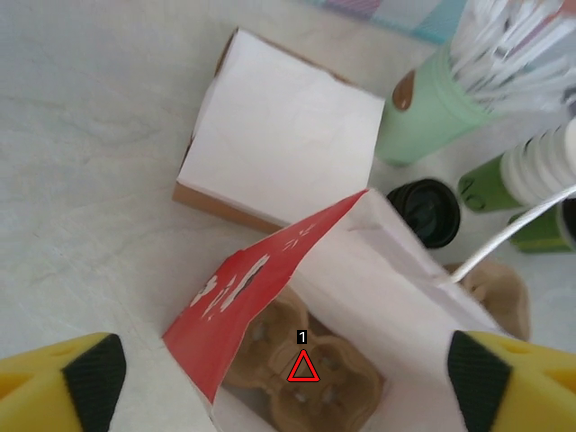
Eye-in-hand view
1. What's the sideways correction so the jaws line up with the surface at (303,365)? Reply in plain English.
The lateral shift required before the jaws line up with the surface at (303,365) is 1.9 centimetres right.
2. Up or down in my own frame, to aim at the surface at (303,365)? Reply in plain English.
In image space, the end effector points at the surface at (303,365) after moving down.
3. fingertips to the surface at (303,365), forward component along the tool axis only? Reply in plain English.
In the pointing direction, the distance still to close between the jaws and the surface at (303,365) is 18.1 centimetres.
